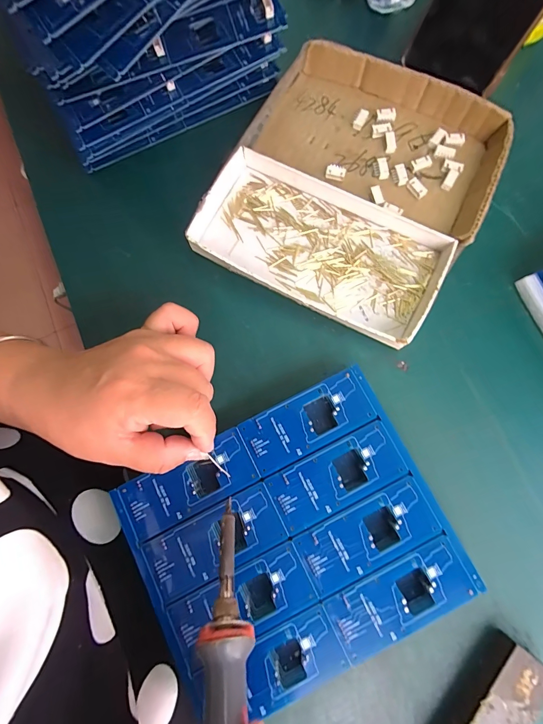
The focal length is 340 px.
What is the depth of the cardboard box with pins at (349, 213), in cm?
27.4
